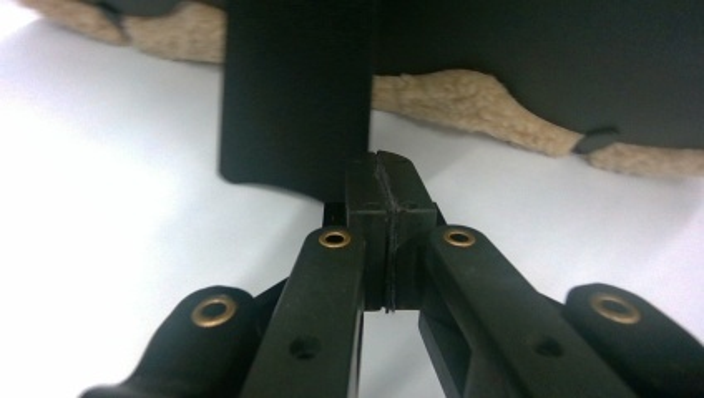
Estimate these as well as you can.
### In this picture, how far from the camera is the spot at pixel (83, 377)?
about 9.6 centimetres

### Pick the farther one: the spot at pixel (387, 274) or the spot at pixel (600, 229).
the spot at pixel (600, 229)

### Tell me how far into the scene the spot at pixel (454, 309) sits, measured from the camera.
about 6.5 centimetres

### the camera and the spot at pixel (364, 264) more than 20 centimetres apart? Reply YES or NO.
NO

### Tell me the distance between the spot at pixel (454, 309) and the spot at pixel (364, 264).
about 2.0 centimetres

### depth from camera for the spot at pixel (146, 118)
about 13.3 centimetres

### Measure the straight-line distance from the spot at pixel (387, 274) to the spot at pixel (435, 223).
about 1.7 centimetres

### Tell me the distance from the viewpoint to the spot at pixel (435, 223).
about 8.3 centimetres

